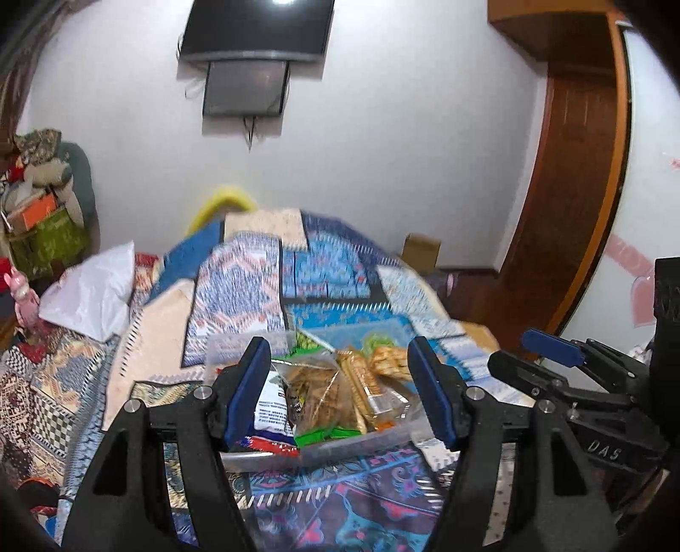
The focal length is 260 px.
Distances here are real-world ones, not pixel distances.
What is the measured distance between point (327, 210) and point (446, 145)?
2.802ft

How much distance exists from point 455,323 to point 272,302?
372 millimetres

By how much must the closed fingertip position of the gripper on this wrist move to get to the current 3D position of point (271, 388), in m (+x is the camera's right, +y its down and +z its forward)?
(-0.063, 0.069, 0.085)

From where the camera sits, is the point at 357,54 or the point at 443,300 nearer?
the point at 357,54

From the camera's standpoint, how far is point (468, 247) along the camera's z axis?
6.128 feet

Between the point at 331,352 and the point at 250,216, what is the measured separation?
46.5 centimetres

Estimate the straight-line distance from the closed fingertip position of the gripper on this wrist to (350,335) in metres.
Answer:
0.210

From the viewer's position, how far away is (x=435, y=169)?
1.453 m

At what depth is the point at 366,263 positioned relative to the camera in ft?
2.055

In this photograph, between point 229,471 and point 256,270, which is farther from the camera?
point 256,270

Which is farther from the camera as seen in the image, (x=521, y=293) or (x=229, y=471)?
(x=521, y=293)

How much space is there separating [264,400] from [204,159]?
130.5 centimetres

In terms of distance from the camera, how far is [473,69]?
3.665 feet

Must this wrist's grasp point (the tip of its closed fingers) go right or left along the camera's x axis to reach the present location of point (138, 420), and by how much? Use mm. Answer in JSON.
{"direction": "left", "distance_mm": 59}

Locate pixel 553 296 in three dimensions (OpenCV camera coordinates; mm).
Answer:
(1530, 160, 1418)

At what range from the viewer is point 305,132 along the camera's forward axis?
3.864ft

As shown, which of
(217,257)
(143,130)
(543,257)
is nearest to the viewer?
(217,257)

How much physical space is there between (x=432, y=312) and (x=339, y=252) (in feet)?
0.857

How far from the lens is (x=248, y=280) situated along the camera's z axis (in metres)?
0.494

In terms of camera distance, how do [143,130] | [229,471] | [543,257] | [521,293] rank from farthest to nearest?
[521,293] → [543,257] → [143,130] → [229,471]

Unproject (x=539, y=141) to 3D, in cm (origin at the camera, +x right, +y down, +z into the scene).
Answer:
(155.8, -105.0, 140.9)

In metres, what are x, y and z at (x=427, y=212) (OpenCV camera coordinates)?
(0.562, -0.407, 1.607)

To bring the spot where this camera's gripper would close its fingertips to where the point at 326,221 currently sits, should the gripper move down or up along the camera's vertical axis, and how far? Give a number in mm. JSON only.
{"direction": "up", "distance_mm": 178}

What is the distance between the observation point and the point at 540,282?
1543 mm

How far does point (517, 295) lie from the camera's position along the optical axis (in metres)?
1.772

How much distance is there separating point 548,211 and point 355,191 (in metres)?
1.455

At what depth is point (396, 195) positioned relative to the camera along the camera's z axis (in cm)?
149.2
